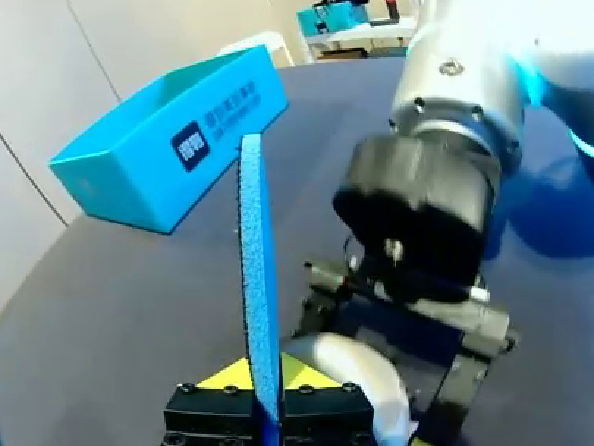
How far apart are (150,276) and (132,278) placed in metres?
0.03

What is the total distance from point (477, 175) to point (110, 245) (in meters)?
0.47

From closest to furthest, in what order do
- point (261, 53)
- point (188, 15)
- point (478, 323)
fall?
point (478, 323)
point (261, 53)
point (188, 15)

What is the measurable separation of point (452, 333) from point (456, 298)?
0.09 metres

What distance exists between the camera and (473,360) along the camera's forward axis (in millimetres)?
126

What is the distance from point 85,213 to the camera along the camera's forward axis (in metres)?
0.52

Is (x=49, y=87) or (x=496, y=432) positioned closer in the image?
(x=496, y=432)

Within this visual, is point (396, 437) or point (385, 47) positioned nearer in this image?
point (396, 437)

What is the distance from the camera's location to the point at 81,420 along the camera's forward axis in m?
0.21

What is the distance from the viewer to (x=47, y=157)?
4.212 feet

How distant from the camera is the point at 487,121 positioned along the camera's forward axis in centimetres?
14.4

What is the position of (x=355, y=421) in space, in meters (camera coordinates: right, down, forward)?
(0.018, 0.055, 0.073)

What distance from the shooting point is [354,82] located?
2.000 ft

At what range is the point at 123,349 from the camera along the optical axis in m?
0.27

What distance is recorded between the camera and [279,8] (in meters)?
2.16

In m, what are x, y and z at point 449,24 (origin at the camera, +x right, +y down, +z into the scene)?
(0.111, -0.141, 0.168)

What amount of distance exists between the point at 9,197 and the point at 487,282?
1877mm

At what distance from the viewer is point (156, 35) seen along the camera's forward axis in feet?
5.76

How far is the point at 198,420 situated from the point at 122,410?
0.755 feet

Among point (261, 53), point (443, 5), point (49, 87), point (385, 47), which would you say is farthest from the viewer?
point (385, 47)

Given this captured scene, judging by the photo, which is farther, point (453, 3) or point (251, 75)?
point (251, 75)

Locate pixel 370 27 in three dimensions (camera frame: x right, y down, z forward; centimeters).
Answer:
(40.9, -103.8, 138.0)

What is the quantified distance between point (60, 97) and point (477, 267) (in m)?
1.99
